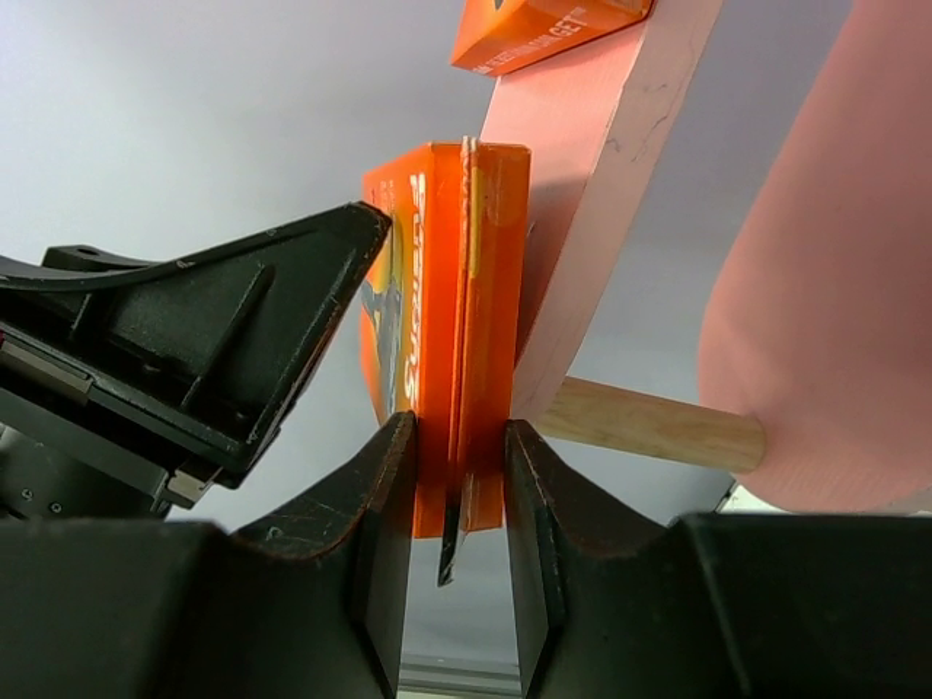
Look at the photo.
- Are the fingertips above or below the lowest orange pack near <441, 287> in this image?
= below
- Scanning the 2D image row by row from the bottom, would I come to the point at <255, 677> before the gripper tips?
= yes
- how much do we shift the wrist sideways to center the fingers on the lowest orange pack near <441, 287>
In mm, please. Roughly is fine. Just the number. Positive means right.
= -1
